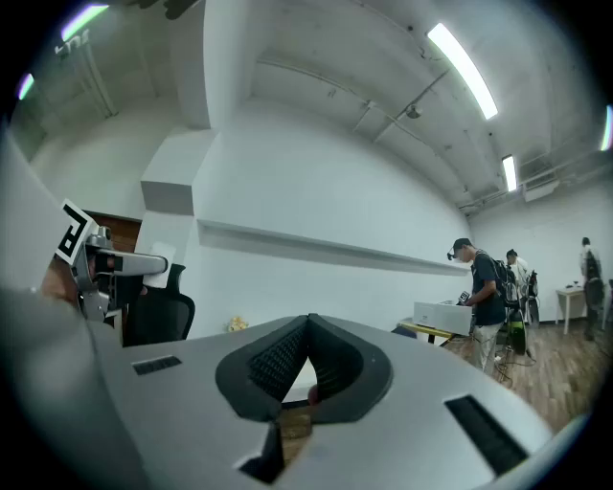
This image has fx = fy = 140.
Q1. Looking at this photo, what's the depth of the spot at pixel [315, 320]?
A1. 0.099 m.

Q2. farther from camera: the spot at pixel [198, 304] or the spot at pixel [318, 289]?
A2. The spot at pixel [318, 289].

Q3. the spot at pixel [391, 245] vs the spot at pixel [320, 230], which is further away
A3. The spot at pixel [391, 245].

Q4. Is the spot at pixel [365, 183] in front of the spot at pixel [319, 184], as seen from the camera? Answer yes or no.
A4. No.

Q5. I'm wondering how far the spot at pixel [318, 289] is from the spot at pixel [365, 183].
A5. 1.168 m.

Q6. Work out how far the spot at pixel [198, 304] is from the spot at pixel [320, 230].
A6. 1.042 m.

